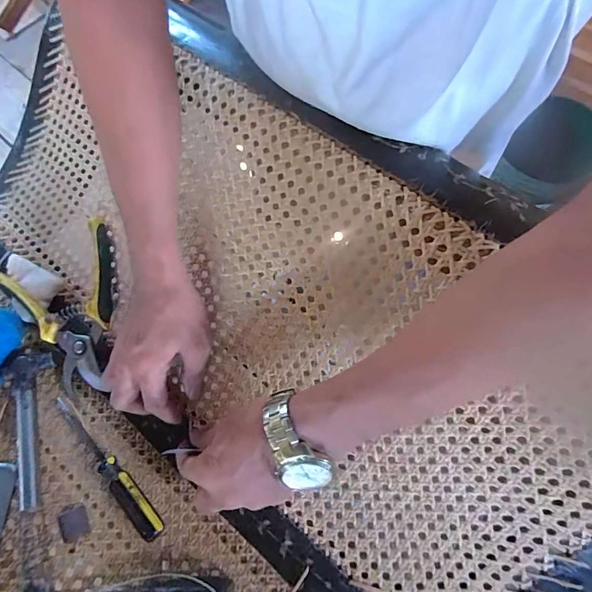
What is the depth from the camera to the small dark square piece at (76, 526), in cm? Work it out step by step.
Edges: (73, 503), (73, 543)
Actual size parallel to the image plane ≈ 3.9 cm
Size in pixels = 543 - 503 = 40 px
Focal length ≈ 390 px
Depth = focal length * actual size / size in pixels = 390 * 3.9 / 40 = 38.0 cm
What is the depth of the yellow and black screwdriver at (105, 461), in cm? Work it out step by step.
Edges: (59, 397), (157, 537)
Actual size parallel to the image plane ≈ 17.0 cm
Size in pixels = sqrt((157 - 59)^2 + (537 - 397)^2) = 171 px
Depth = focal length * actual size / size in pixels = 390 * 17.0 / 171 = 38.8 cm
